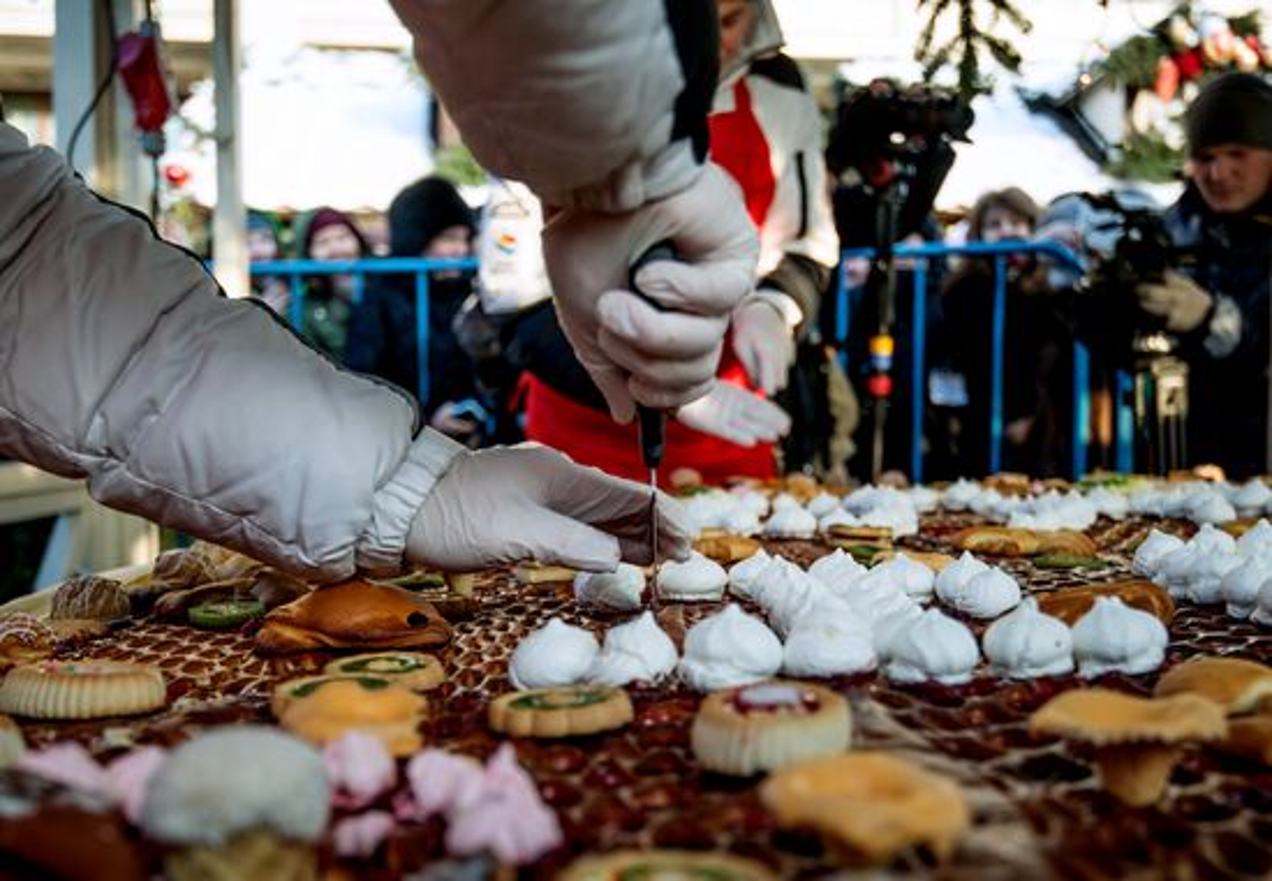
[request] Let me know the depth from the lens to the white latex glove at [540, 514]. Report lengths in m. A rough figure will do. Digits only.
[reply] 1.4
